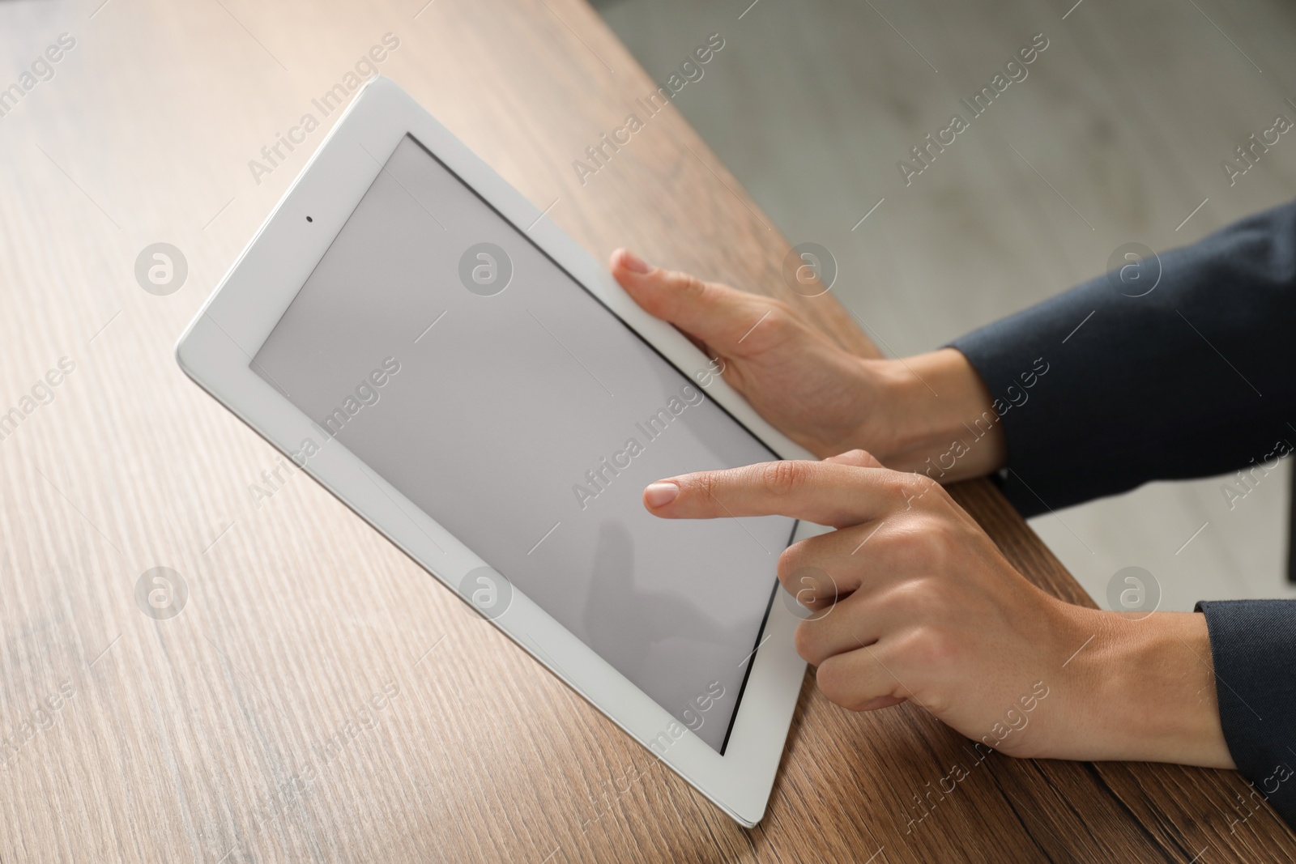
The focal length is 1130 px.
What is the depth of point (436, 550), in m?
0.32
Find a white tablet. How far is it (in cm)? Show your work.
Position in the image: (513, 436)
Endpoints: (296, 181), (783, 741)
Size in the image = sqrt((783 - 296)^2 + (741 - 181)^2) = 742 px
Physical size: about 22.5 cm
Depth = focal length * physical size / size in the image = 1130 * 22.5 / 742 = 34.3 cm
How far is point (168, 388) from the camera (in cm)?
42.8
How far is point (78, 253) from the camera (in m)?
0.47
